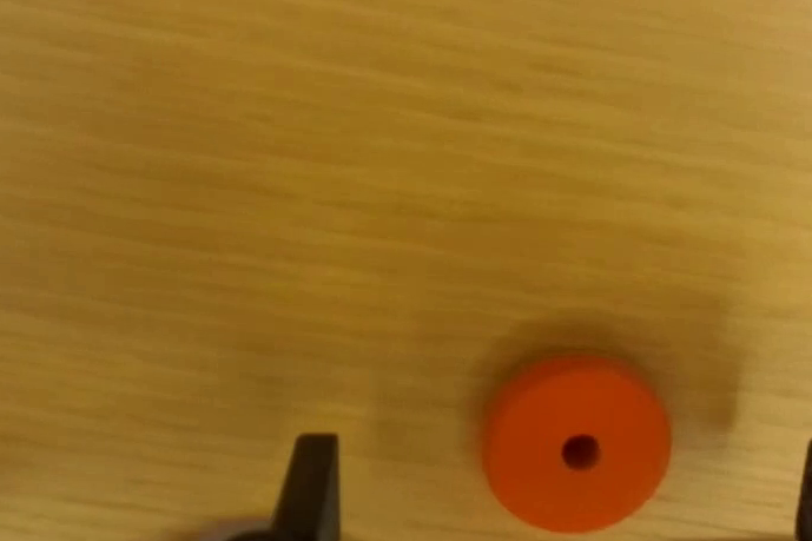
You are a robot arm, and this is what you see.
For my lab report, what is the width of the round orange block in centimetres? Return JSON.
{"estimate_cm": 3.6}

